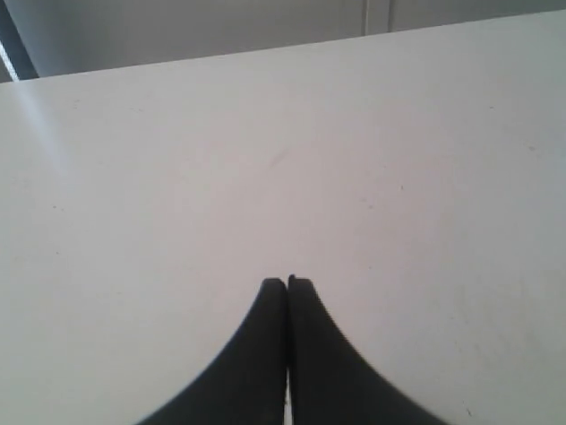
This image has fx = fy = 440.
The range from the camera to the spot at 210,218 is 37.7 centimeters.
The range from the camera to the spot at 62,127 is 53.0 centimeters.
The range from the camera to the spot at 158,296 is 31.5 centimeters.
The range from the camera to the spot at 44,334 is 29.7 centimeters.
